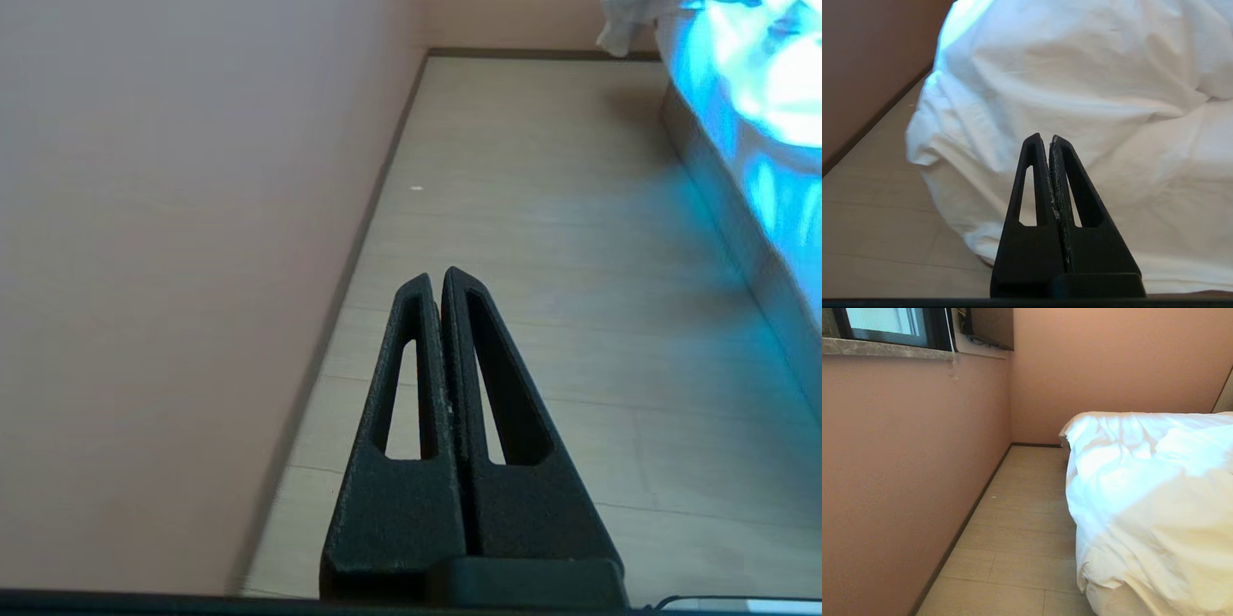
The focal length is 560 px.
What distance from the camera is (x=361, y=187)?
132.1 cm

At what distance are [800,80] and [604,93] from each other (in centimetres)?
148.9

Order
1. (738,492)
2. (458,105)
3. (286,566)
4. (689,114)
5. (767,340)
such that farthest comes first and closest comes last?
1. (458,105)
2. (689,114)
3. (767,340)
4. (738,492)
5. (286,566)

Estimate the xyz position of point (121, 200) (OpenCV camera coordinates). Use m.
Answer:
(-0.230, -0.086, 0.436)

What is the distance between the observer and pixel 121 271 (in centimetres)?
44.2

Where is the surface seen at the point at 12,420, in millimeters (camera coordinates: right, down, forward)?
(-252, 71, 340)

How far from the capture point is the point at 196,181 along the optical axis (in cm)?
55.4

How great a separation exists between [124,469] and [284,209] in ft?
1.48

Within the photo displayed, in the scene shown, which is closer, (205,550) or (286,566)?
(205,550)

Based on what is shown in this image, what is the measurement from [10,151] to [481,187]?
1.35 m

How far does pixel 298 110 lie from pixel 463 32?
187.5 centimetres

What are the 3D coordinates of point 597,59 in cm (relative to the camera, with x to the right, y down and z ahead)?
(78.7, -105.5, 241.8)

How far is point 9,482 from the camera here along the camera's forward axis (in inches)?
13.46

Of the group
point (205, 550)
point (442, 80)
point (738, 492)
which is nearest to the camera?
point (205, 550)

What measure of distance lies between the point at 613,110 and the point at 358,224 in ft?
3.89

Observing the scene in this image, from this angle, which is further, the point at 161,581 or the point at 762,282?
the point at 762,282

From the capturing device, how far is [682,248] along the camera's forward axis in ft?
4.42

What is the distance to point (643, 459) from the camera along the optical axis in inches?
35.44

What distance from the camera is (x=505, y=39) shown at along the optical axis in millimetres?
2439

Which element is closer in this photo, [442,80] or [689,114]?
[689,114]

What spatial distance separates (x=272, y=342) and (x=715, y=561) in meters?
0.69

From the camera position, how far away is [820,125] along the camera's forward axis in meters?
0.68

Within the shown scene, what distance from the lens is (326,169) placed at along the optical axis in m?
1.01
